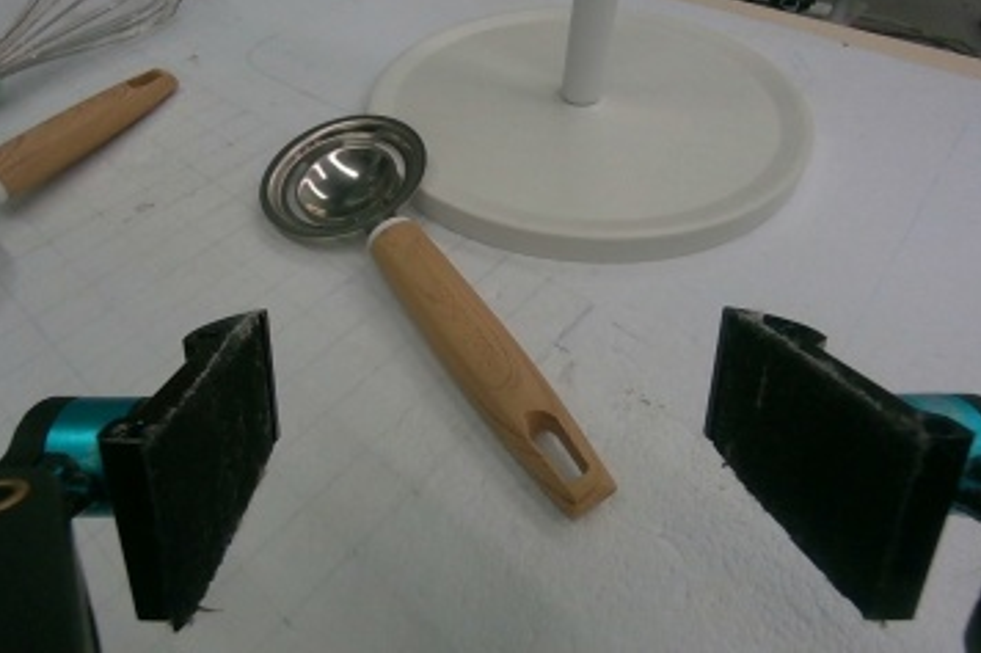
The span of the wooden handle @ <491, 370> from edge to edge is 2.1 centimeters.
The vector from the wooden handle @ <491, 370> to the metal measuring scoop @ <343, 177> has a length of 12.0 centimeters.
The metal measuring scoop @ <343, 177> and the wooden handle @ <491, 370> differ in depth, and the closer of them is the wooden handle.
